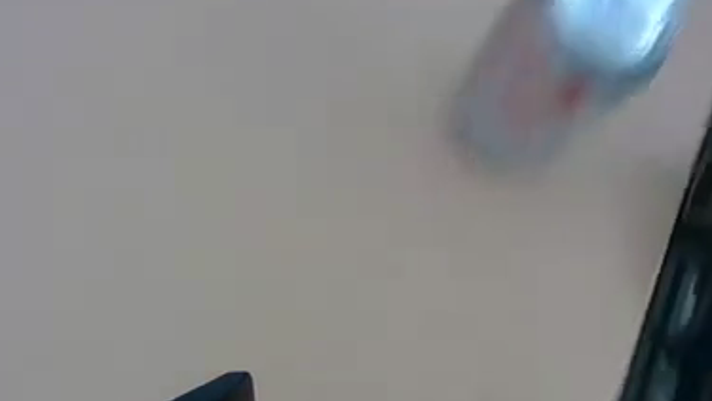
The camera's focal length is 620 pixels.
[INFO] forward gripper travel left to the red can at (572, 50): 178 mm
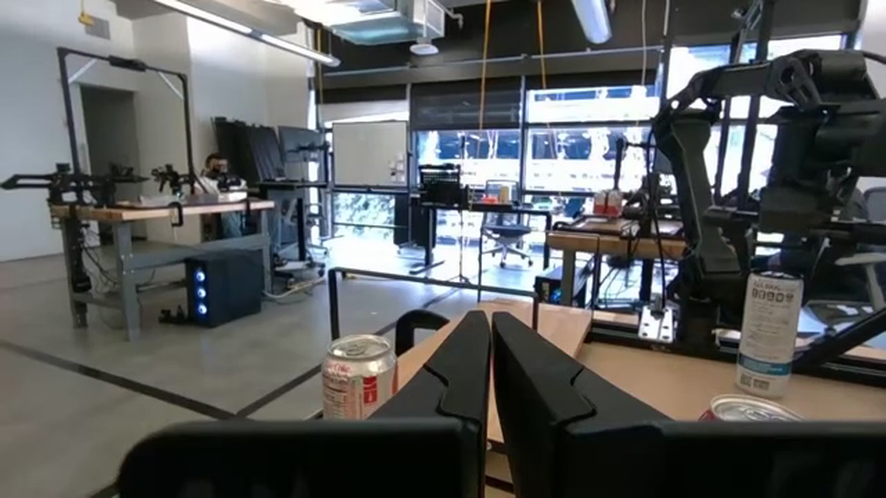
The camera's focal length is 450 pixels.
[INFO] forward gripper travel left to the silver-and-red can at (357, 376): 216 mm
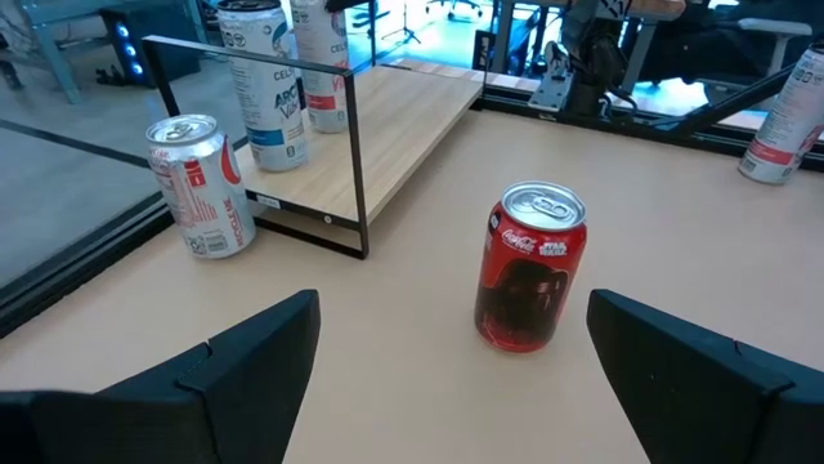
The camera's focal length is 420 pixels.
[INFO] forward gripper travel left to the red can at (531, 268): 153 mm
